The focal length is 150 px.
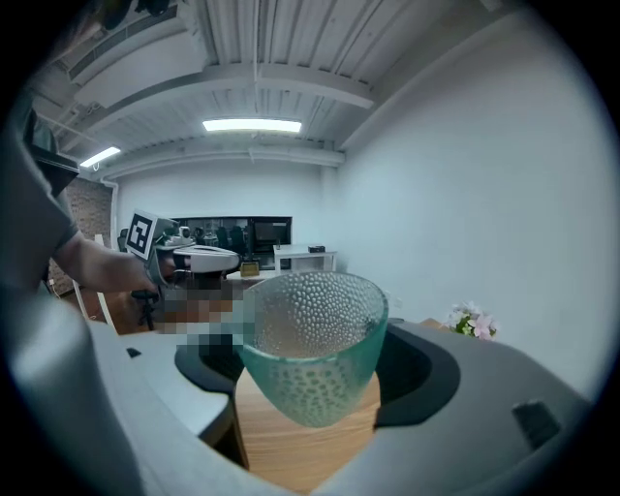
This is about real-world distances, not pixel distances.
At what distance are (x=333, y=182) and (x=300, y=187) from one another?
2.035ft

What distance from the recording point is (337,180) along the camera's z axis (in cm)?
236.5

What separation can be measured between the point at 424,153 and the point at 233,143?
2.303 metres

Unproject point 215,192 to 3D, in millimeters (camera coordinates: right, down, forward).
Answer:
(-1738, -1014, 2390)

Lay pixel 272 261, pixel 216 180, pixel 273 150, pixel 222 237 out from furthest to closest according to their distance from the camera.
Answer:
pixel 272 261
pixel 222 237
pixel 216 180
pixel 273 150

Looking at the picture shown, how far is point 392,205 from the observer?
1259 mm

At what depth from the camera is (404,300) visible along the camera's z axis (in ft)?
3.806

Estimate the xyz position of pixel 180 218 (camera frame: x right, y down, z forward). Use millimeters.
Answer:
(-2558, -565, 2372)

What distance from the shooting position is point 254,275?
117.06 inches

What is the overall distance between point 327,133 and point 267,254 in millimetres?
2647

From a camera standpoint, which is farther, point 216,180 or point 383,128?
point 216,180

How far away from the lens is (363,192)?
66.43 inches

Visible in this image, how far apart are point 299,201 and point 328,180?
2.138 feet

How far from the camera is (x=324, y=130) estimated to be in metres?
2.021

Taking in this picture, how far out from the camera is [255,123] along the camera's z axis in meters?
1.208

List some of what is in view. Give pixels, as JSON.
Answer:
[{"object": "cup", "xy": [312, 339]}]

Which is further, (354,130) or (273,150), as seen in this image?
(273,150)

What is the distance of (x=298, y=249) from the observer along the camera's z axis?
2.205 metres
